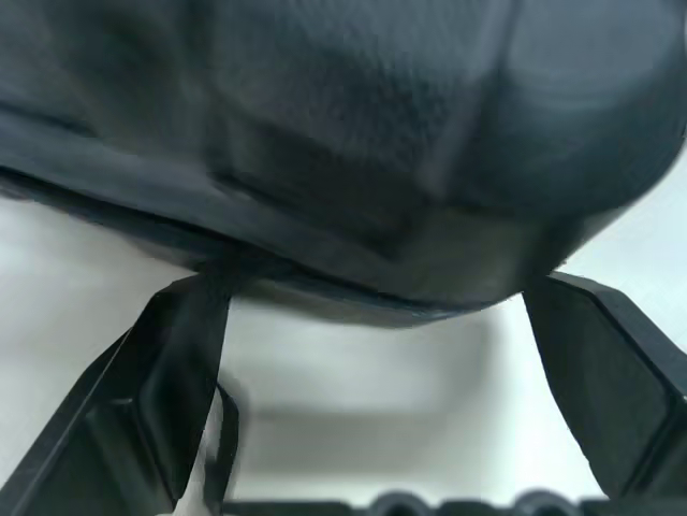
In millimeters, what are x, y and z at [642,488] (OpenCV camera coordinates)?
(44, 34, 62)

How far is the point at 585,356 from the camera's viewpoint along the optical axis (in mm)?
74

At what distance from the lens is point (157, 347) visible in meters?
0.07

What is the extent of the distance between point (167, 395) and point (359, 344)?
50mm

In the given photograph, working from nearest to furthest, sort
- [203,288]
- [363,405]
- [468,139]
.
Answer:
[468,139] < [203,288] < [363,405]

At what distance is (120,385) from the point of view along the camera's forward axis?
60 mm

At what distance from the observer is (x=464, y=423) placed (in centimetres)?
10.1

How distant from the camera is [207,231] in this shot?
8.4 centimetres

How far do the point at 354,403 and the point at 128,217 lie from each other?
6.5cm

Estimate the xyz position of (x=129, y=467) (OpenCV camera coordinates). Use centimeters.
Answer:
(-3.2, 3.1, 6.2)

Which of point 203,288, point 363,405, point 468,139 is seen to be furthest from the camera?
point 363,405

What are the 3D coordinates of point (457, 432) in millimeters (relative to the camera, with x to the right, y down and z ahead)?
(27, 41, 100)

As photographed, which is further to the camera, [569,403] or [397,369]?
[397,369]

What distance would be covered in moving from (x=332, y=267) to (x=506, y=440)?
2.44 inches

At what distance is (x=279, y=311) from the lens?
0.10 meters

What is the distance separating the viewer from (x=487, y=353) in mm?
107

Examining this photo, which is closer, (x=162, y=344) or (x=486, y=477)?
(x=162, y=344)

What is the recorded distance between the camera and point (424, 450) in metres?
0.10

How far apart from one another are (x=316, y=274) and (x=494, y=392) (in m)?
0.06

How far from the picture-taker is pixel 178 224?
8.5 centimetres

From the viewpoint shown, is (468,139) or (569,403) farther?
(569,403)

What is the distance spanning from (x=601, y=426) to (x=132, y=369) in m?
0.08
